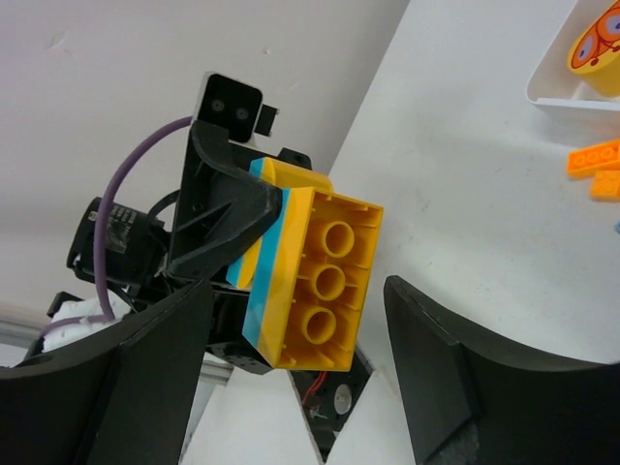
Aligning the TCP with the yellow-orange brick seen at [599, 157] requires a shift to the right.
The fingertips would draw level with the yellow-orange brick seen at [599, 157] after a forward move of 0.11 meters.
